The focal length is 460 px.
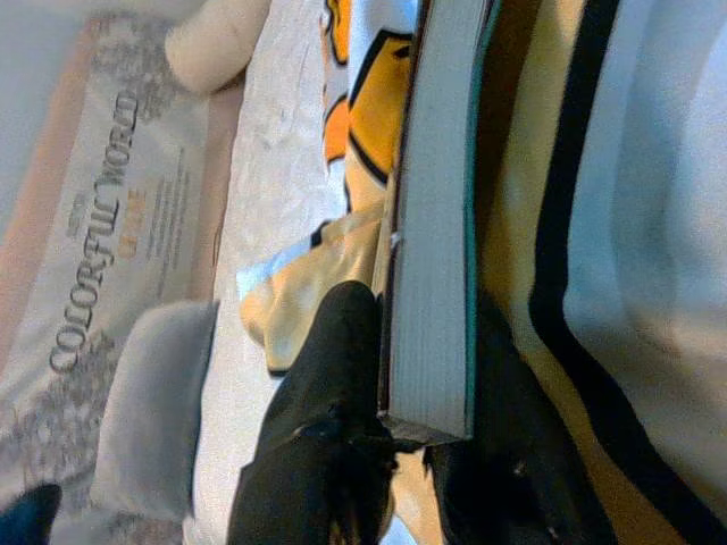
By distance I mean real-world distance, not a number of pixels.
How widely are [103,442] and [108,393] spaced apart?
147 millimetres

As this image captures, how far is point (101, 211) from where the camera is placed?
3.517 feet

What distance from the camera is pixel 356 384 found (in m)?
0.06

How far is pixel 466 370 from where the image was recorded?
6.3 centimetres

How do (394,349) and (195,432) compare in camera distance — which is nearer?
(394,349)

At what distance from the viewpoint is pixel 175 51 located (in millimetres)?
1156

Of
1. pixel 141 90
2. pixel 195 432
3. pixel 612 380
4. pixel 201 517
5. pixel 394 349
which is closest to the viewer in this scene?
pixel 394 349

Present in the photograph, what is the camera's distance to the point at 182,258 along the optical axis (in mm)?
1071

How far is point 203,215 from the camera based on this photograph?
110.9 cm

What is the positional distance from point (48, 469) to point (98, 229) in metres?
0.51

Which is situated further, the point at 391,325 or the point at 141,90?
the point at 141,90

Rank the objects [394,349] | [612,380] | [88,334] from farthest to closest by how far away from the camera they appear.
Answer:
[88,334]
[612,380]
[394,349]

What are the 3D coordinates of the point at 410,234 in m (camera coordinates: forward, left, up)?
(0.067, -0.007, 0.005)

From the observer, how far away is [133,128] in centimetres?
115.0

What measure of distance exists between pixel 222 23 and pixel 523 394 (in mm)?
1196

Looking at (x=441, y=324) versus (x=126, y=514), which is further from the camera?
(x=126, y=514)

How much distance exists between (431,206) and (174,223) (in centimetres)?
112.4

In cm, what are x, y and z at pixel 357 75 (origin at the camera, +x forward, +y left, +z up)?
(24.9, 0.2, 10.4)

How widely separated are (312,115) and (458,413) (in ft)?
1.39

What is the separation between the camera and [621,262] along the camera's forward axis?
0.09 m

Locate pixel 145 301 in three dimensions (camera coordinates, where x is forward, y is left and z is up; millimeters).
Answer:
(1029, 483, -75)

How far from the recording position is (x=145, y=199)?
43.20 inches

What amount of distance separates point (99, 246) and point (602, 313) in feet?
3.79
